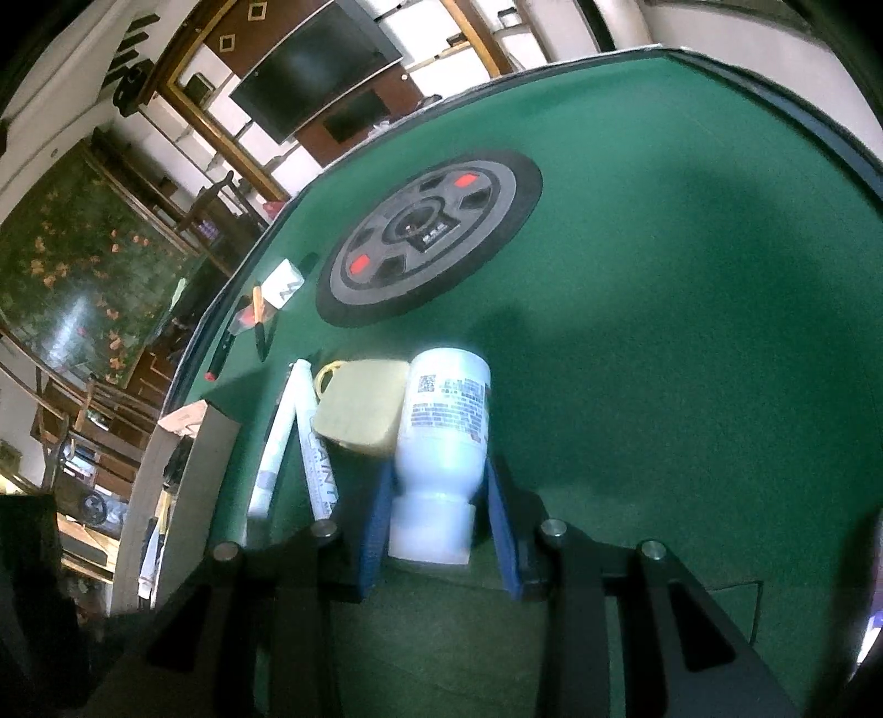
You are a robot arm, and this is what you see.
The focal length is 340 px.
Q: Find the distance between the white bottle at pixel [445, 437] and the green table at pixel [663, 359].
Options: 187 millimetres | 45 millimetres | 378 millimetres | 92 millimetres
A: 92 millimetres
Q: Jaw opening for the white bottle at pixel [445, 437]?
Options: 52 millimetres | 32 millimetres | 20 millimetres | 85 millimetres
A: 32 millimetres
